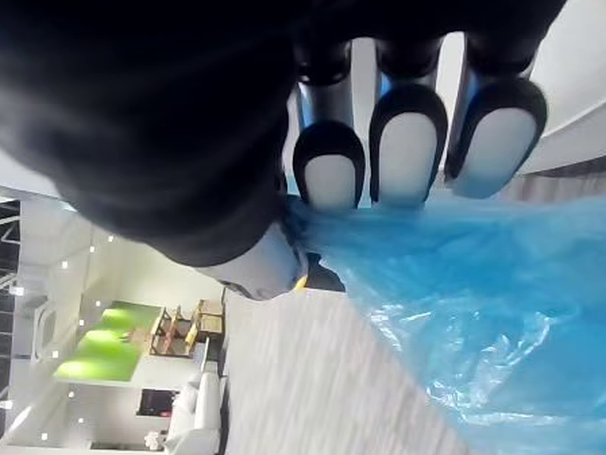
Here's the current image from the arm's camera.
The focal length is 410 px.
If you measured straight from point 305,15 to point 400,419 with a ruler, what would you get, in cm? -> Roughly 135.5 centimeters
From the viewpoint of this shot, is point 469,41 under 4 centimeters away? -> No
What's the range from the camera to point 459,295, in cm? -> Roughly 11.6 centimeters
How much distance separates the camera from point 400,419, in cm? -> Roughly 121.7 centimeters
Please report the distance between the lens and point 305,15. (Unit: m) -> Roughly 0.055 meters
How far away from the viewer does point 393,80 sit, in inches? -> Roughly 3.1 inches
